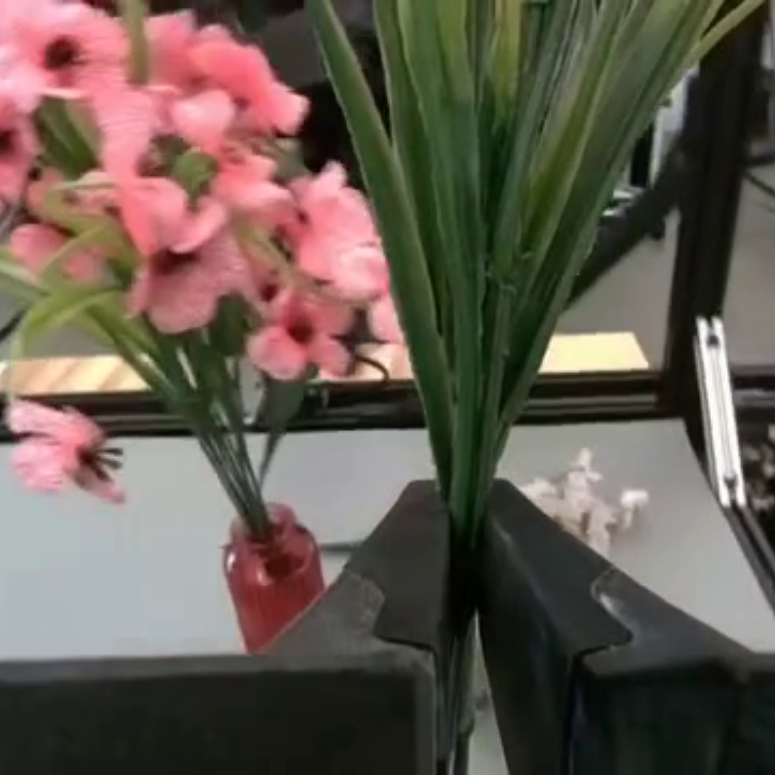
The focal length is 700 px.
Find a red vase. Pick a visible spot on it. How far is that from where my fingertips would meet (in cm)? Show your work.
Where the fingertips would meet: pixel (461, 516), depth ≈ 11.0 cm
Red vase: pixel (272, 567), depth ≈ 36.9 cm
Ahead = object depth - fingertip depth = 36.9 - 11.0 = 25.9 cm
Right of the fingertips ≈ -7.6 cm
Down from the fingertips ≈ 7.2 cm
Total distance = √(ahead² + right² + down²) = √(25.9² + (-7.6)² + 7.2²) = 27.9 cm
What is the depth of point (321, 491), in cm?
58.7
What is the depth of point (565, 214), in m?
0.092
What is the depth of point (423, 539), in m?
0.083
